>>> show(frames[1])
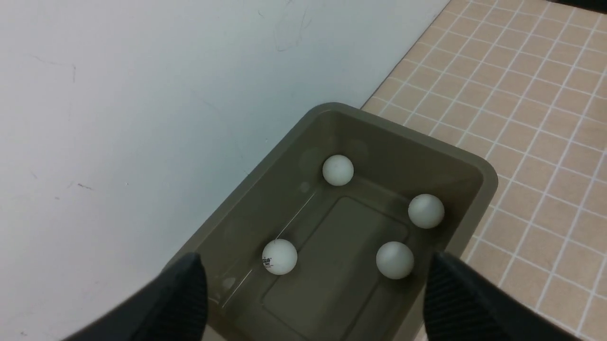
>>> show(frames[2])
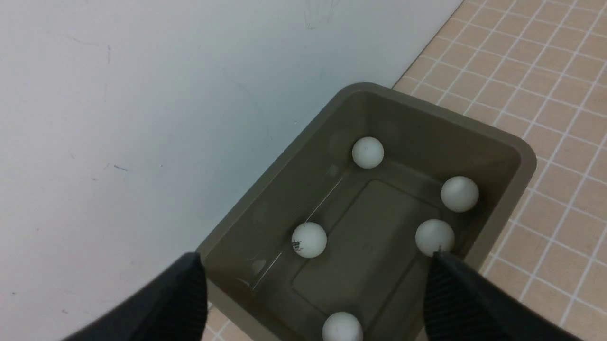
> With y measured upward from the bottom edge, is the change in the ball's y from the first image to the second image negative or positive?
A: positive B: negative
A
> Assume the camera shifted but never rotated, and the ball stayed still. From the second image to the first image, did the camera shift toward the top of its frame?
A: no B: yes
B
